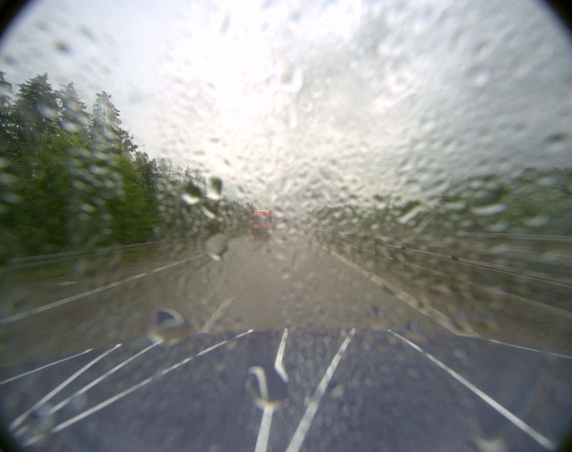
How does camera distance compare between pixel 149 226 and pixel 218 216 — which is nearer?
pixel 149 226

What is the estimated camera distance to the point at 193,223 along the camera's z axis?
24140 mm

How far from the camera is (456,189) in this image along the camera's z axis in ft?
75.7

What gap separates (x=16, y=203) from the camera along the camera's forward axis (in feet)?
25.0

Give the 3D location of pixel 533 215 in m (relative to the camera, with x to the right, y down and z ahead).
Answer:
(20.16, -1.00, 16.41)

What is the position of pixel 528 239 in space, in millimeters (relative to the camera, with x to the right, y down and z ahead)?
(16158, 738, 13468)

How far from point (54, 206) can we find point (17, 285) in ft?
13.9

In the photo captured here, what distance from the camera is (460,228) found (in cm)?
2188

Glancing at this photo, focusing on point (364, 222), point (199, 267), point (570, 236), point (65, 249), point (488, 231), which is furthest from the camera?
point (364, 222)

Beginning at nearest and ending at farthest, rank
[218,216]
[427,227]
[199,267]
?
[199,267] < [427,227] < [218,216]

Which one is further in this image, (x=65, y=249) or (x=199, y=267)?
(x=65, y=249)

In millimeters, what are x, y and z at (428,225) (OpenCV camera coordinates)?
(20036, -400, 28556)

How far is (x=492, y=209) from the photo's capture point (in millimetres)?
19887

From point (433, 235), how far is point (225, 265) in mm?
23692

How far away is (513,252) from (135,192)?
76.8 feet

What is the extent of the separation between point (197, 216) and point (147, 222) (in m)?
10.1

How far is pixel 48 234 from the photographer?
30.6 ft

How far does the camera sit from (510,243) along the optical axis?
15006 mm

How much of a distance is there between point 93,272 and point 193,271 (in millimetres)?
4274

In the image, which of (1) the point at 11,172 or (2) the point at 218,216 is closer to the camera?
(1) the point at 11,172

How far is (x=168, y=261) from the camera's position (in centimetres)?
1020

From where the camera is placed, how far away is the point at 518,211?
1655 centimetres

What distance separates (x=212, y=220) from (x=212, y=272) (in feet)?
75.1
